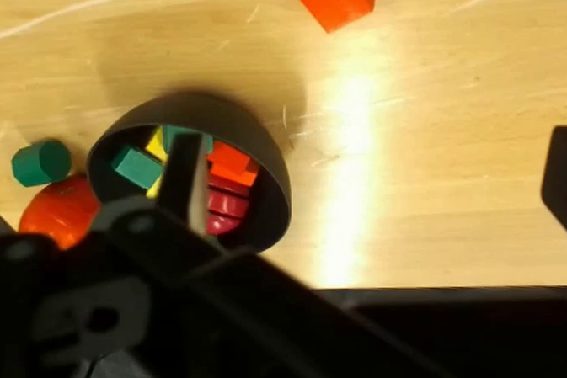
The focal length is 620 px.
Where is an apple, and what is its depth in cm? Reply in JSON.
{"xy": [59, 208], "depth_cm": 59.2}
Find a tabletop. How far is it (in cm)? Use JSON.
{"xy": [515, 47], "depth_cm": 42.1}
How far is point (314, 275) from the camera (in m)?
0.66
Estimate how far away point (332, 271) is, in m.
0.65
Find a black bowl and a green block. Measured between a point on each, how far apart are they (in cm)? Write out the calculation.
Black bowl: pixel (245, 129), depth ≈ 48.6 cm
Green block: pixel (41, 162), depth ≈ 57.4 cm
Gap in the image plane ≈ 19.9 cm
Depth gap = 57.4 - 48.6 = 8.8 cm
Distance = √(gap in the image plane² + depth gap²) = √(19.9² + 8.8²) = 21.8 cm
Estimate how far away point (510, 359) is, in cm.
8.1
